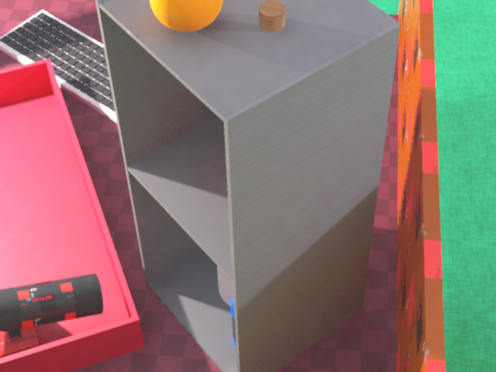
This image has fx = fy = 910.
<question>Please identify which of the cylinder @ [272, 15] and pixel [53, 304] is nearest the camera. Answer in JSON.</question>
<answer>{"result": "cylinder @ [272, 15]"}</answer>
<question>Is it more than 700 millimetres from the camera to pixel [309, 3]? Answer in JSON.</question>
<answer>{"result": true}</answer>
<question>Let me know the depth of pixel [242, 275]. Use mm. Answer in JSON.</question>
<answer>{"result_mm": 1080}</answer>
<question>Check which of pixel [236, 40] and pixel [15, 40] is farther from the camera. Answer in JSON.</question>
<answer>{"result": "pixel [15, 40]"}</answer>
<question>distance camera pixel [39, 22]
Use mm. Answer in JSON.</question>
<answer>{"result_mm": 1818}</answer>
<question>Say the depth of pixel [196, 322]. Use mm. Answer in JSON.</question>
<answer>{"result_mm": 1359}</answer>
